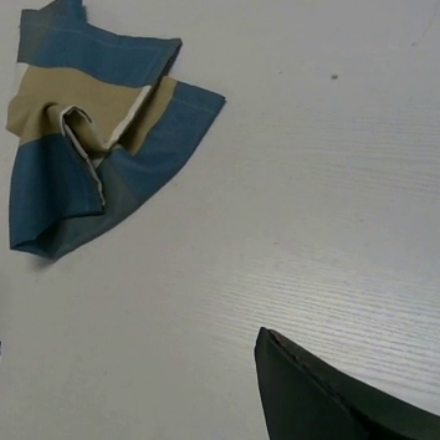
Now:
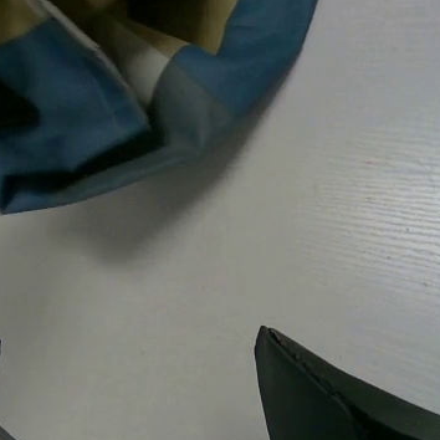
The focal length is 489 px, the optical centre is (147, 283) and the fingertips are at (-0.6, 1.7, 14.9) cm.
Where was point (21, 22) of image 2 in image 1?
[50, 131]
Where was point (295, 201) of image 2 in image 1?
[227, 264]
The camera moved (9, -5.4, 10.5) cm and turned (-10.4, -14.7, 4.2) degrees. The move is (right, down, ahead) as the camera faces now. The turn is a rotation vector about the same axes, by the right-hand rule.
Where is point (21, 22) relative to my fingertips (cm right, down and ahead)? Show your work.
Same point in image 1: (50, 131)
Lens distortion: small
With the camera's turn undone = (50, 131) rotated by (10.4, 14.7, -4.2) degrees = (160, 34)
Parallax in x = 160 - 21 = 139 px
Pixels from centre = 160 - 147 = 13 px
Depth = (focal length * move right - pixels from centre * move ahead) / parallax = (489 * 9 - 13 * 10.5) / 139 = (4401 - 136.5) / 139 = 4264.5 / 139 = 30.7 cm
Right of the camera ≈ -7.9 cm
Down from the camera ≈ -16.6 cm
Offset = (right, down, depth) - fingertips = (-7.9, -16.6, 30.7) - (-0.6, 1.7, 14.9) = (-7.3, -18.3, 15.8) cm
Would closing now pinch that exact spot? no
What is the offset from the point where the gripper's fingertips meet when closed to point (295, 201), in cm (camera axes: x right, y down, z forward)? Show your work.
Same point in image 1: (227, 264)
Lens distortion: small
With the camera's turn undone = (227, 264) rotated by (10.4, 14.7, -4.2) degrees = (364, 156)
Parallax in x = 364 - 295 = 69 px
Pixels from centre = 364 - 147 = 217 px
Depth = (focal length * move right - pixels from centre * move ahead) / parallax = (489 * 9 - 217 * 10.5) / 69 = (4401 - 2278.5) / 69 = 2122.5 / 69 = 30.8 cm
Right of the camera = (x - centre x) * depth / focal length = (295 - 147) * 30.8 / 489 = 9.3 cm
Down from the camera = (y - centre y) * depth / focal length = (201 - 283) * 30.8 / 489 = -5.2 cm
Offset = (right, down, depth) - fingertips = (9.3, -5.2, 30.8) - (-0.6, 1.7, 14.9) = (9.9, -6.9, 15.9) cm
Would closing now pinch that exact spot? no
